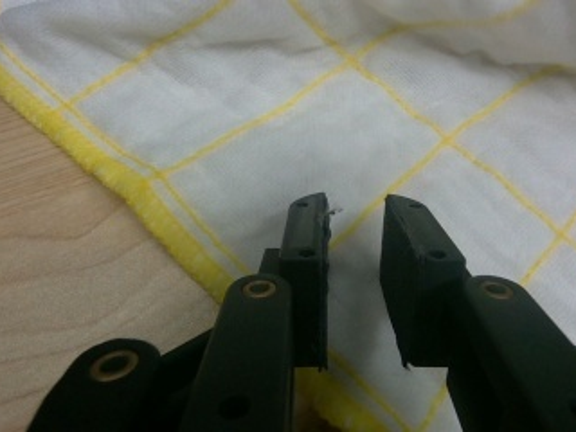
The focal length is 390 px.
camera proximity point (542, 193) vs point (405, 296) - point (405, 296)
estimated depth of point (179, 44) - 14.2cm
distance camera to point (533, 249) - 11.6cm
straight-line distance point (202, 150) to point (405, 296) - 8.1cm
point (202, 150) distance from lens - 12.7cm
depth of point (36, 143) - 12.6cm
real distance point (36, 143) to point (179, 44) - 5.7cm
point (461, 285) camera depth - 6.7cm
